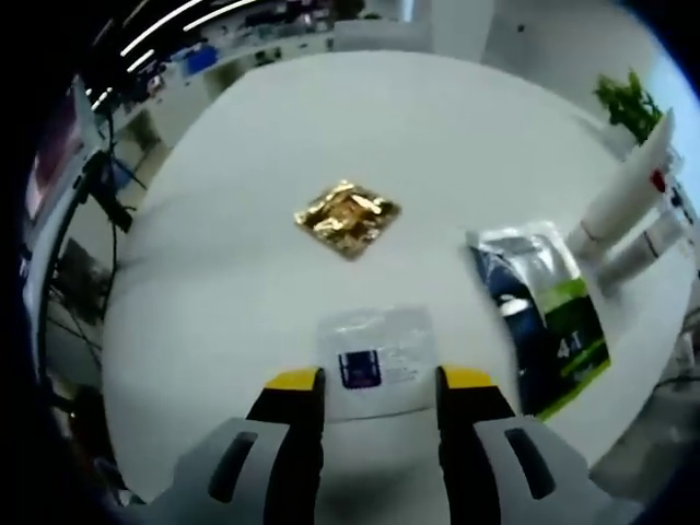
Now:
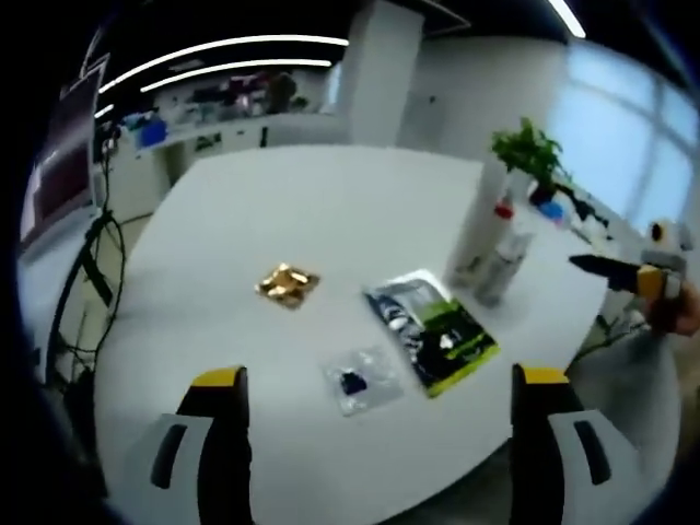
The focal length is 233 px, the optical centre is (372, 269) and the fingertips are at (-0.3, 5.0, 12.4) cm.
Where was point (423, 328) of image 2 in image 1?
[545, 322]
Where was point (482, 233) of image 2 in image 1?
[632, 201]
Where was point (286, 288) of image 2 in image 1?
[345, 221]
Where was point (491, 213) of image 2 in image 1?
[647, 181]
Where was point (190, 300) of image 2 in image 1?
[213, 238]
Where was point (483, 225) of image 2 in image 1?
[636, 193]
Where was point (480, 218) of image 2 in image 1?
[636, 184]
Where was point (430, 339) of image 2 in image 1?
[550, 342]
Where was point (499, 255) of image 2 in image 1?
[648, 241]
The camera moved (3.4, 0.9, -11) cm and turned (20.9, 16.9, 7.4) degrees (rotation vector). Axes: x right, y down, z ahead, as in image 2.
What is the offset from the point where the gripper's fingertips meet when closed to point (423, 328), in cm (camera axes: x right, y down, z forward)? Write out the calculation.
Match in image 1: (545, 322)
Lens distortion: noticeable, but triangulation still works here
With the camera's turn undone = (545, 322) rotated by (-20.9, -16.9, -7.4) degrees = (480, 387)
Parallax in y = 387 - 328 = 59 px
Pixels from centre = 387 - 269 = 118 px
Depth = (focal length * move down - pixels from centre * move ahead) / parallax = (233 * 0.9 - 118 * (-11)) / 59 = (209.7 - (-1298)) / 59 = 1507.7 / 59 = 25.6 cm
Right of the camera: about 5.9 cm
Down from the camera: about 6.8 cm
From the fingertips = (right, down, depth) - fingertips = (5.9, 6.8, 25.6) - (-0.3, 5.0, 12.4) = (6.2, 1.8, 13.2) cm
Between the fingers? no
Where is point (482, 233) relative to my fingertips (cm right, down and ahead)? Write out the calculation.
Match in image 1: (632, 201)
Lens distortion: too large to triangulate
Estimated depth: about 28.0 cm
Right of the camera: about 14.6 cm
Down from the camera: about -4.7 cm
From the fingertips = (right, down, depth) - fingertips = (14.6, -4.7, 28.0) - (-0.3, 5.0, 12.4) = (14.9, -9.7, 15.6) cm
Between the fingers? no
